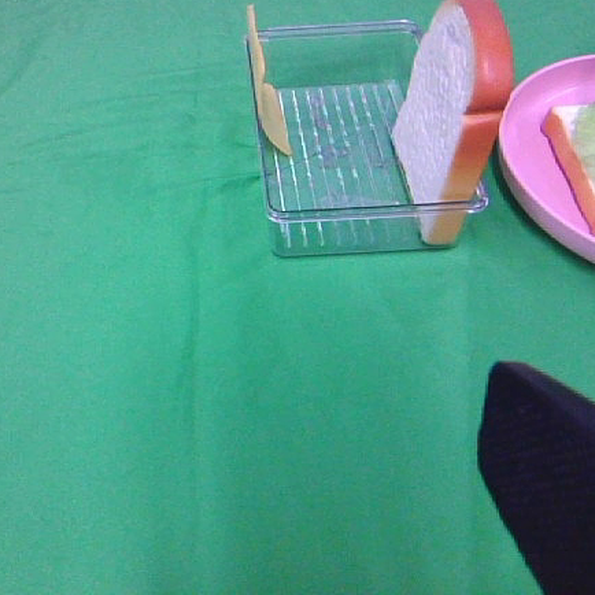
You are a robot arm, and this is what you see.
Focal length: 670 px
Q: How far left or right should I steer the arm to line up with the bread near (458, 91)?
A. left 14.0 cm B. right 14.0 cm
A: B
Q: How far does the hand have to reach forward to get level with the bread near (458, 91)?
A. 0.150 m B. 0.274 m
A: B
